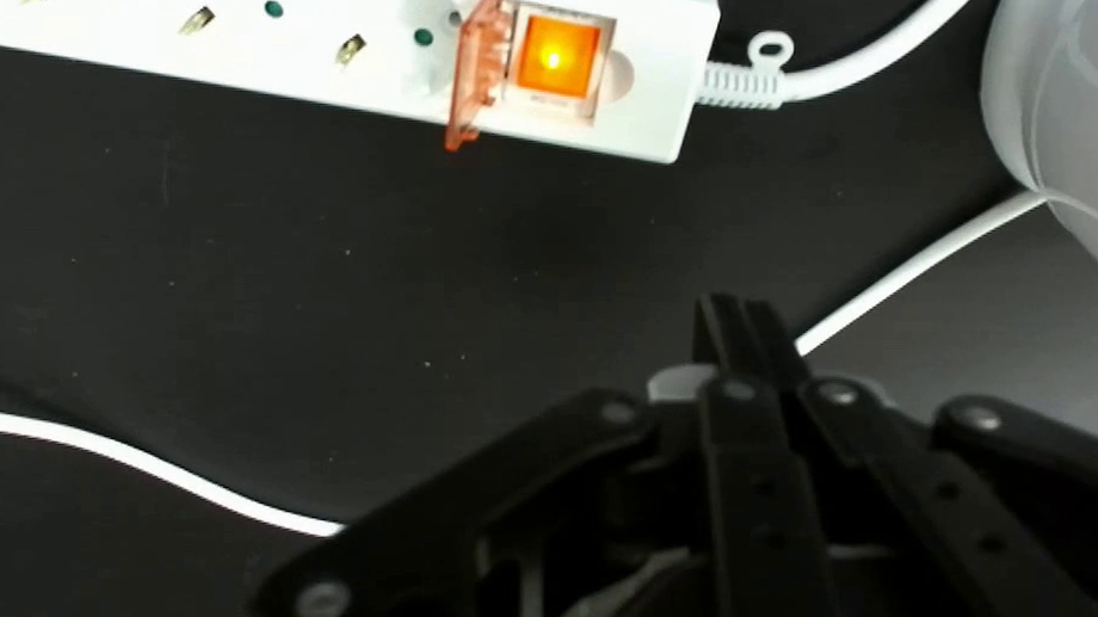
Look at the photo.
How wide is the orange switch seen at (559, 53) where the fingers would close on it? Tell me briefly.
Side to side, the width of the orange switch seen at (559, 53) is about 2 centimetres.

